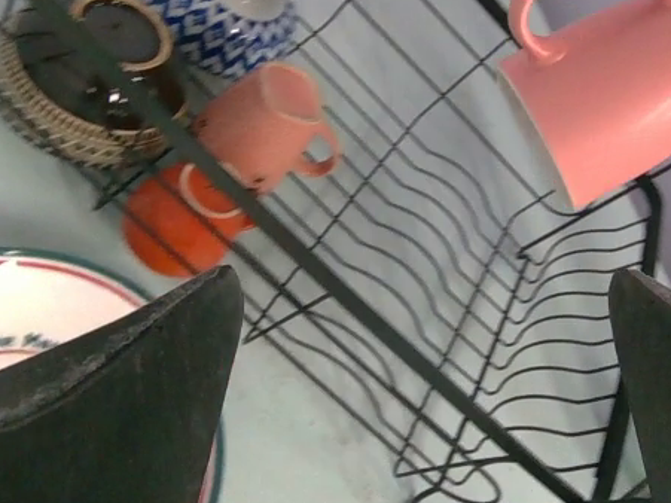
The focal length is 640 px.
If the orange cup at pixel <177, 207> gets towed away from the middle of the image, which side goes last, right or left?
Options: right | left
right

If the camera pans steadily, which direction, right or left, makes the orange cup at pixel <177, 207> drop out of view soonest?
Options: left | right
right

